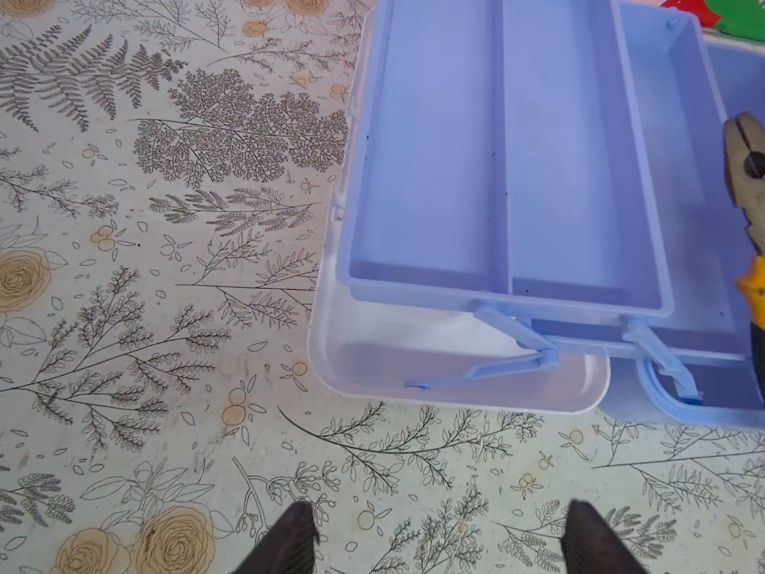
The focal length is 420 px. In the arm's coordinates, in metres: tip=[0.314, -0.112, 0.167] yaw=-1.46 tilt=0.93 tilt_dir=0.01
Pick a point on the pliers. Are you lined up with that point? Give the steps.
Pliers: at (763, 169)
Spot straight below the gripper: (398, 514)
Gap right in the image ≈ 0.142 m
Gap up in the image ≈ 0.124 m
Image right, in the arm's axes = (cos(yaw), sin(yaw)) = (cos(-1.46), sin(-1.46)) = (0.111, -0.994)
Image up, in the arm's axes = (-sin(yaw), cos(yaw)) = (0.994, 0.111)
Move = gap right × image right + gap up × image up = 0.142 × (0.111, -0.994) + 0.124 × (0.994, 0.111) = (0.139, -0.127) m
Goal = tip + move = (0.314, -0.112) + (0.139, -0.127) = (0.453, -0.239) m
Distance to move = √(0.139² + (-0.127)²) = 0.188 m
Lined up (within 0.02 m)? 0.188 ≥ 0.02, so no
